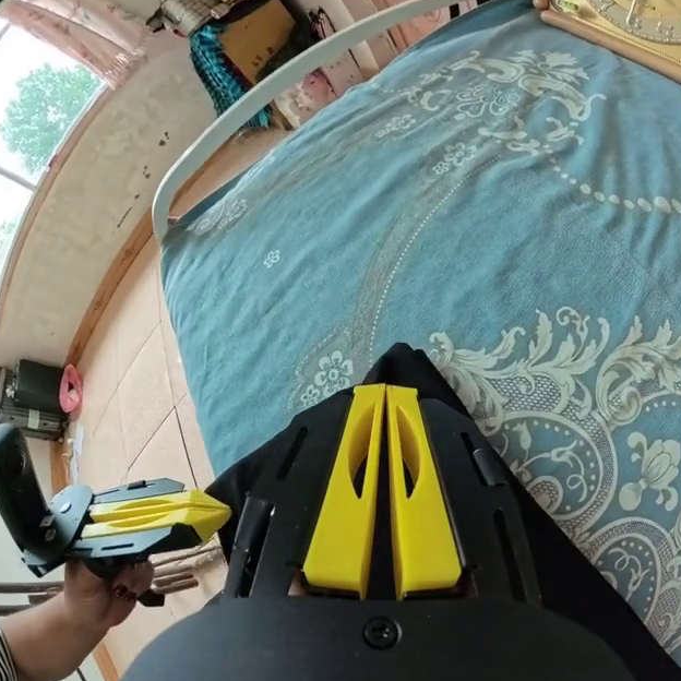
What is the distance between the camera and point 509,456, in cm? About 17.6 cm.
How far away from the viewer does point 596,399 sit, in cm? Approximately 15.8 cm.
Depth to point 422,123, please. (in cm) Maybe 32.5 cm.
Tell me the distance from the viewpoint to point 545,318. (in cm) Close to 19.4 cm.
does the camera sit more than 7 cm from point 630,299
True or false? True
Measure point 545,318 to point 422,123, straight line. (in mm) I'd say 286 mm.
